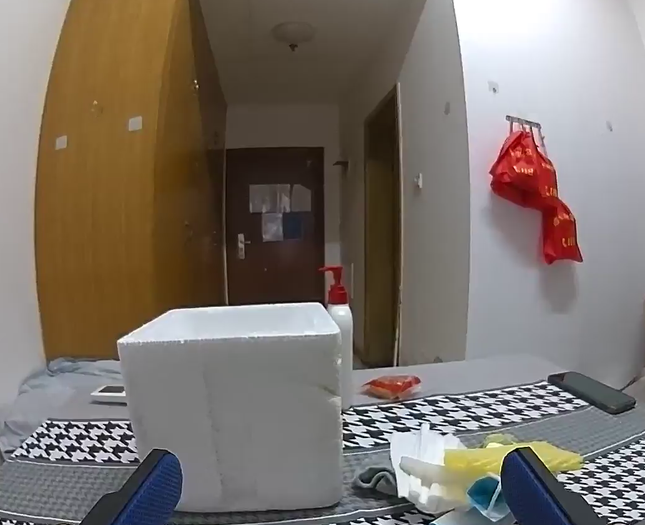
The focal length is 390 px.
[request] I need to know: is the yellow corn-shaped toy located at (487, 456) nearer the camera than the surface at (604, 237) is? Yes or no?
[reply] Yes.
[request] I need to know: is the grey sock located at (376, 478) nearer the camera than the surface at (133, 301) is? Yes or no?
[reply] Yes.
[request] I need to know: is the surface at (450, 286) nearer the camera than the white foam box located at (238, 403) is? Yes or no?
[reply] No.
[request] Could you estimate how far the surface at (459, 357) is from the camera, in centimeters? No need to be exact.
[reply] 155cm or so.
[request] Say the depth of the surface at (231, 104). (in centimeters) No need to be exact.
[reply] Close to 385cm.
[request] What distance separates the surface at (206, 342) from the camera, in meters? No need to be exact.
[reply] 0.27m, roughly.
